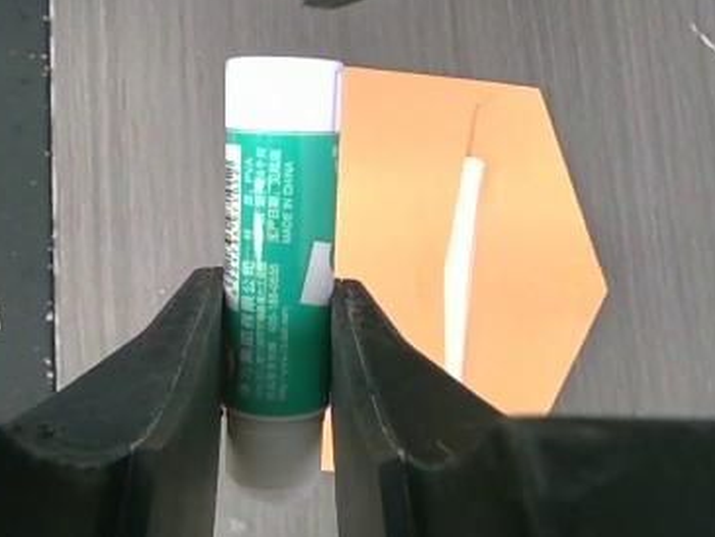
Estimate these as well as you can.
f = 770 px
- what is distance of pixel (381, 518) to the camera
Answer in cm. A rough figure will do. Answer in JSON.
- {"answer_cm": 7}
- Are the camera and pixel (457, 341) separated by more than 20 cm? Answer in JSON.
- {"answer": true}
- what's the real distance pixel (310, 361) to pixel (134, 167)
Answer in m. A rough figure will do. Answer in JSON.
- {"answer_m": 0.31}
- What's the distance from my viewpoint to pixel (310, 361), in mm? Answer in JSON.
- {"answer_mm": 130}
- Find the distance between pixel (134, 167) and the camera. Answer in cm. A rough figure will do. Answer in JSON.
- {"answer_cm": 41}
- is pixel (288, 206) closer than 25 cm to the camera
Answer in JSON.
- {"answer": true}
